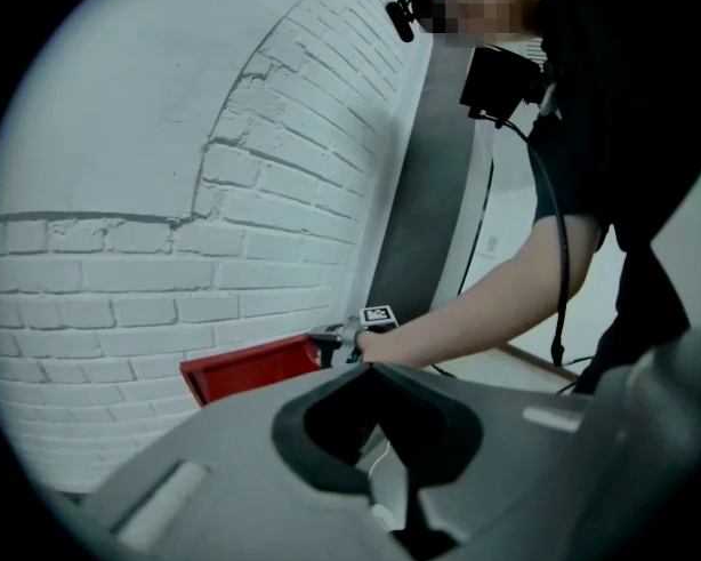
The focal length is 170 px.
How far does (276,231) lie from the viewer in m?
0.321

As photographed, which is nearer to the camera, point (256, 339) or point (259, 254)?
point (259, 254)

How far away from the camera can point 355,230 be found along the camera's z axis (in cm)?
46.4

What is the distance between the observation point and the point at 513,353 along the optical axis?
1975 mm

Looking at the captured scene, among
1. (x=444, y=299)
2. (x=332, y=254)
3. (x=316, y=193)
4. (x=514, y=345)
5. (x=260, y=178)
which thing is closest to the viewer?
(x=260, y=178)

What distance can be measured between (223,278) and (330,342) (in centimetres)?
23.8

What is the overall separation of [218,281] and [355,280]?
355 millimetres

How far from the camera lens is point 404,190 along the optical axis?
0.455 meters

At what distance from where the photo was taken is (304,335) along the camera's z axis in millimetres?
454

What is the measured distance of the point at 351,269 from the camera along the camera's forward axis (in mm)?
501

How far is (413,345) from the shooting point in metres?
0.221

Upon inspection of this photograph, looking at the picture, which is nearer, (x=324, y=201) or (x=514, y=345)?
(x=324, y=201)

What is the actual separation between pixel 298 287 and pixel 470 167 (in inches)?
20.60

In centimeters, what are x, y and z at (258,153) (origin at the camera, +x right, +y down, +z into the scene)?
(-16.2, -21.9, 24.1)

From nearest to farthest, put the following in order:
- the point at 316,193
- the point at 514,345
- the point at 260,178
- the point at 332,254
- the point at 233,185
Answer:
the point at 233,185
the point at 260,178
the point at 316,193
the point at 332,254
the point at 514,345

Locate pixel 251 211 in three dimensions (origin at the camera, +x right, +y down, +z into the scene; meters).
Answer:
(-0.177, -0.122, 0.275)

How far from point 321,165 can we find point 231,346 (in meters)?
0.436

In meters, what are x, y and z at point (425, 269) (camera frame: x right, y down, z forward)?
(0.194, -0.030, 0.423)

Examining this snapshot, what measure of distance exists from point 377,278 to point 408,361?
1.075 ft

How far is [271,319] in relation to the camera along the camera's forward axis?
373 mm

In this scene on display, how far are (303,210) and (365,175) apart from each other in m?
0.206

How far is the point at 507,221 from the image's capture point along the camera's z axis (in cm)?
196.6

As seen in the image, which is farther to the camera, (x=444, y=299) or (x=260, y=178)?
(x=444, y=299)
